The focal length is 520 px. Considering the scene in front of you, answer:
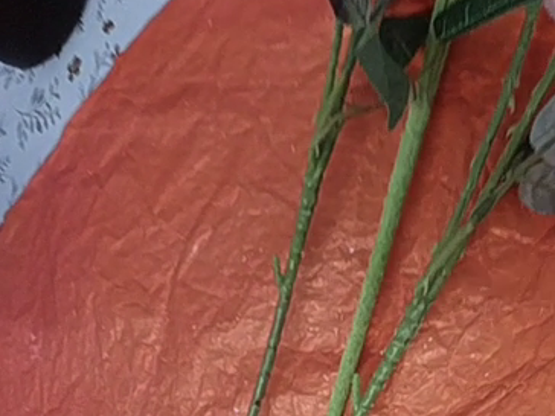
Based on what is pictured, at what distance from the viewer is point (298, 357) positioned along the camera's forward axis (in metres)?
0.213

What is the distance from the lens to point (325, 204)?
214 millimetres

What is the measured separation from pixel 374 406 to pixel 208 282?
9.8cm

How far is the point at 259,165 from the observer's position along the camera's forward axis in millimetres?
235

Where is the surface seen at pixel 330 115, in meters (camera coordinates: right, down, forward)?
(0.019, -0.034, 0.187)

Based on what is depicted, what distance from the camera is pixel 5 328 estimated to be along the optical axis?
0.342m

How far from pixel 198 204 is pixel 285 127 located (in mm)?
59

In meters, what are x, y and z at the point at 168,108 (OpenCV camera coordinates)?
(-0.059, -0.053, 0.271)

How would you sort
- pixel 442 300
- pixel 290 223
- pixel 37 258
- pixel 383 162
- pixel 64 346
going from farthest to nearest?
pixel 37 258, pixel 64 346, pixel 290 223, pixel 383 162, pixel 442 300

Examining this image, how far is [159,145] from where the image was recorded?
0.890 ft

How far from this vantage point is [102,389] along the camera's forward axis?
276 millimetres

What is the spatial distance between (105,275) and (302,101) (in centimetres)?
14.8

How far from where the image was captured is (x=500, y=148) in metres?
0.171

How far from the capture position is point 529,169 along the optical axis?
0.155 m

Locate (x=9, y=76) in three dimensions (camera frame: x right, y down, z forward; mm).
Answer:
(-224, -107, 384)

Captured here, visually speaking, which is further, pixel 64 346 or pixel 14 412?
pixel 14 412

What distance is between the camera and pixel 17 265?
33.8 centimetres

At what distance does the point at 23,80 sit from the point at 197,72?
194mm

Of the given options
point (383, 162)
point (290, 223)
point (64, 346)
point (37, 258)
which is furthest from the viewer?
point (37, 258)

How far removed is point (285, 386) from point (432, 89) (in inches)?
5.33

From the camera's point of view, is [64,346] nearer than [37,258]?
Yes

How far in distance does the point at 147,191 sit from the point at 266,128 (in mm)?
79

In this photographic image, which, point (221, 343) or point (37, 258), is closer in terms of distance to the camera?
point (221, 343)
